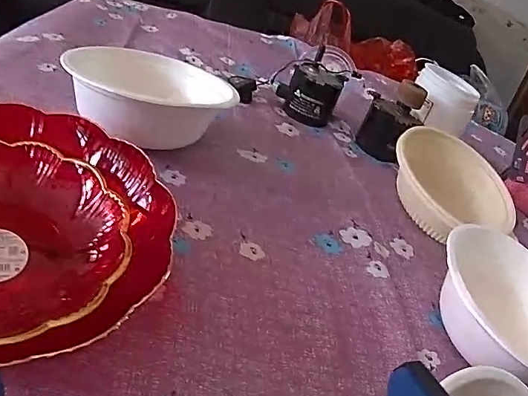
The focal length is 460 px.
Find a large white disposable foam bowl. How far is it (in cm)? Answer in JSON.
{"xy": [149, 106], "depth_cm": 31.0}
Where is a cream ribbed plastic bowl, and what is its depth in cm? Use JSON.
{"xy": [446, 183], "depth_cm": 44.0}
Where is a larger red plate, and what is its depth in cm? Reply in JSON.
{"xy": [124, 167], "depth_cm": 28.7}
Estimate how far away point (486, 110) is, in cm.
113.3
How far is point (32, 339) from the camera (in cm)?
18.8
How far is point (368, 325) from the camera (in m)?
0.291
